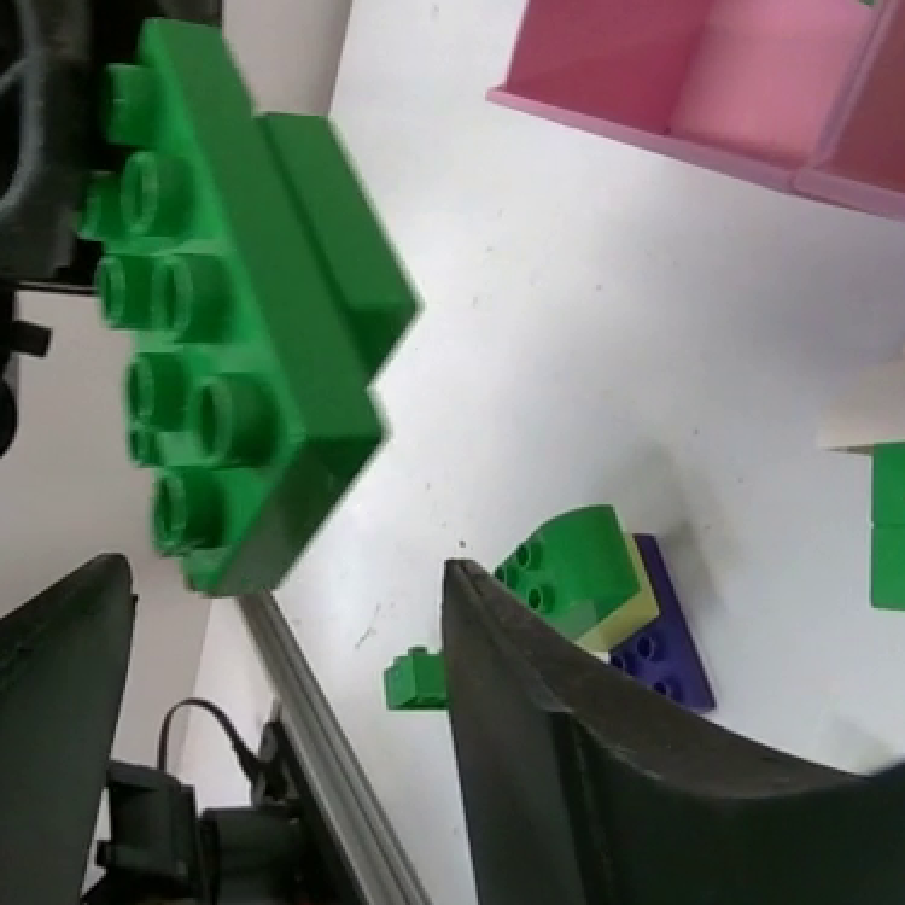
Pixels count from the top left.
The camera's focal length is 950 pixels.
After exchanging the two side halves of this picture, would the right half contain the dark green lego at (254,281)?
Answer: yes
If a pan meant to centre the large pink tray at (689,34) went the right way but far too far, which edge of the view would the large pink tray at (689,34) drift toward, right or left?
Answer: left
